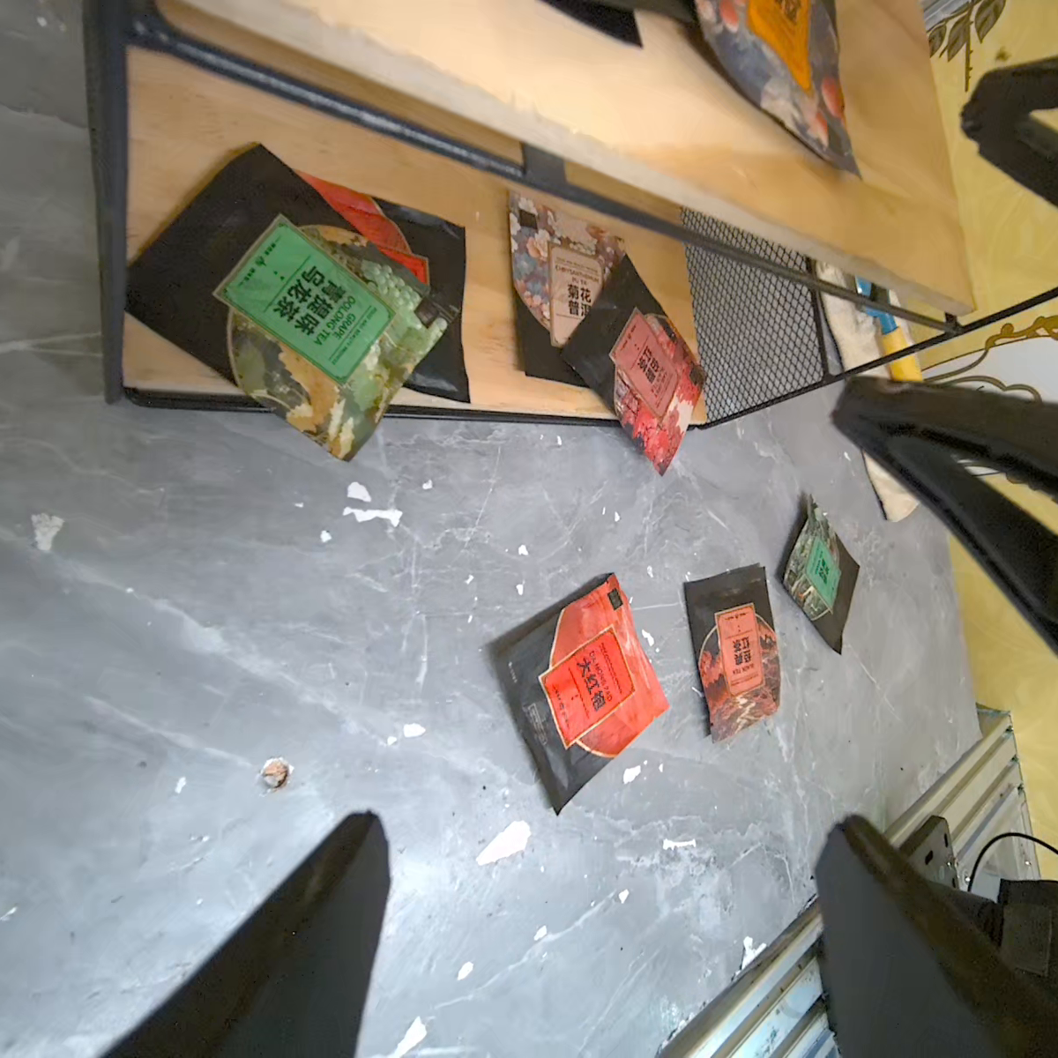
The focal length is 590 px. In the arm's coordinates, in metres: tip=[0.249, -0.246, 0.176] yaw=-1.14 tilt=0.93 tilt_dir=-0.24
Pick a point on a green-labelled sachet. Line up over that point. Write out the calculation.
Green-labelled sachet: at (310, 310)
Spot straight below the gripper: (308, 734)
Error right in the picture ≈ -0.020 m
Error up in the picture ≈ 0.143 m
Picture right, in the arm's axes = (cos(yaw), sin(yaw)) = (cos(-1.14), sin(-1.14)) = (0.418, -0.909)
Picture up, in the arm's axes = (-sin(yaw), cos(yaw)) = (0.909, 0.418)
Move = error right * picture right + error up * picture up = -0.020 * (0.418, -0.909) + 0.143 * (0.909, 0.418) = (0.122, 0.078) m
Target = tip + move = (0.249, -0.246) + (0.122, 0.078) = (0.371, -0.168) m
Distance to move = sqrt(0.122^2 + 0.078^2) = 0.145 m
Lined up already (within 0.02 m)? 0.145 >= 0.02, so no
